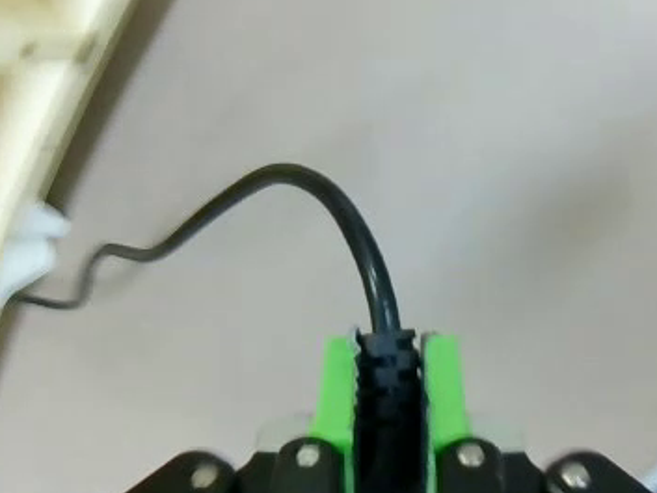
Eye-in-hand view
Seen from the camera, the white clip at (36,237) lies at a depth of 0.456 m.
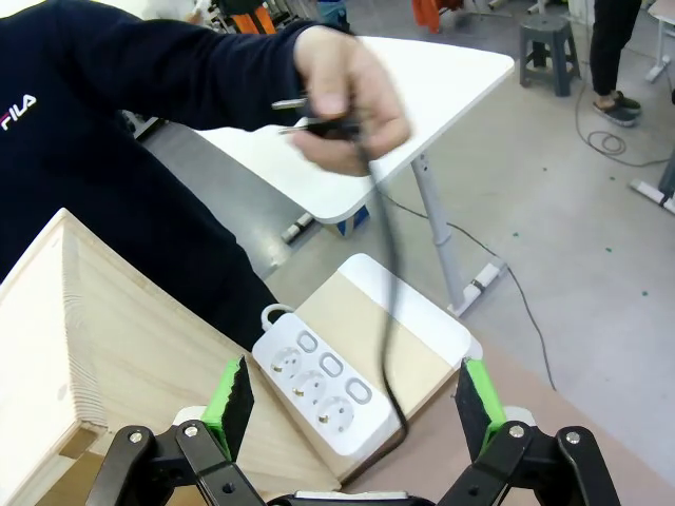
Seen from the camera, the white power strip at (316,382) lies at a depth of 0.378 m.
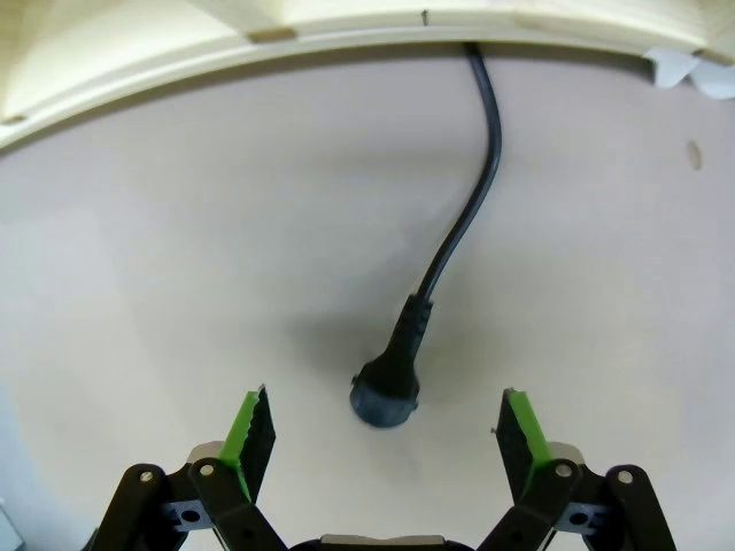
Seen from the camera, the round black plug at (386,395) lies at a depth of 0.182 m.
